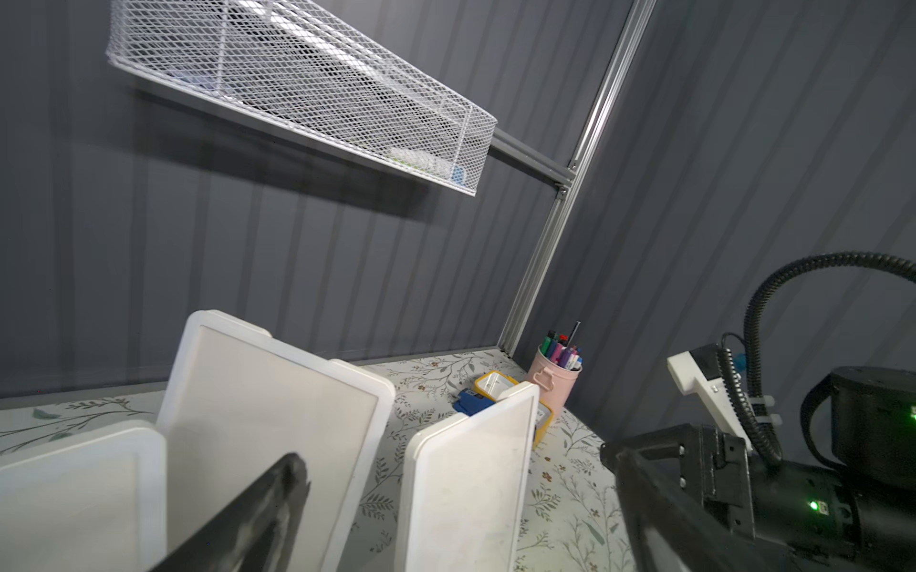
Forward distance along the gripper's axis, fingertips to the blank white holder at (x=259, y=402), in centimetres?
11.5 cm or so.

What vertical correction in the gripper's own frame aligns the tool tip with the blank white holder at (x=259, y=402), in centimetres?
Move the gripper 9.3 cm down.

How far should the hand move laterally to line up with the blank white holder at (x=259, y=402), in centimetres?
Around 14.9 cm to the left.

